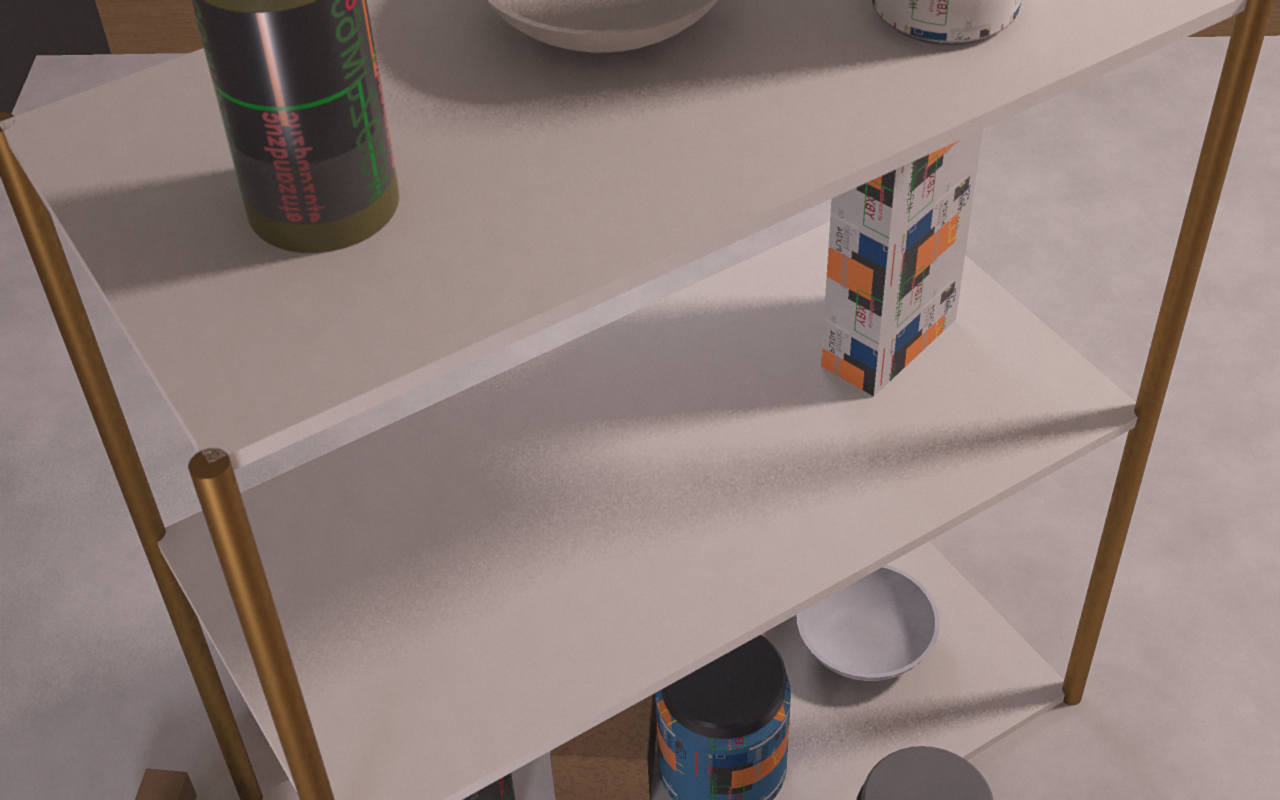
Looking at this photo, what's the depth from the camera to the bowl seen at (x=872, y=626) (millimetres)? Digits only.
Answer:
1231
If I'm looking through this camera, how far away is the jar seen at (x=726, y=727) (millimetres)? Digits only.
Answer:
1054
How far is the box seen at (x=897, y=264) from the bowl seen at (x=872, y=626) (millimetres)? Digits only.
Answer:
375
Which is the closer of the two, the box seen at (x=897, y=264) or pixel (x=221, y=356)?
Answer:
pixel (x=221, y=356)
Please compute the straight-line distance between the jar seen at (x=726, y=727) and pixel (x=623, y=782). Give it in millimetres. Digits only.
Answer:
103
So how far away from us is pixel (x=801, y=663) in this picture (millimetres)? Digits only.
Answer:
1216
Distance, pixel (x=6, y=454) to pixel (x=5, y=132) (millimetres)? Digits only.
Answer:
705
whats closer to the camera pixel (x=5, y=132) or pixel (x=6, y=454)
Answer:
pixel (x=5, y=132)
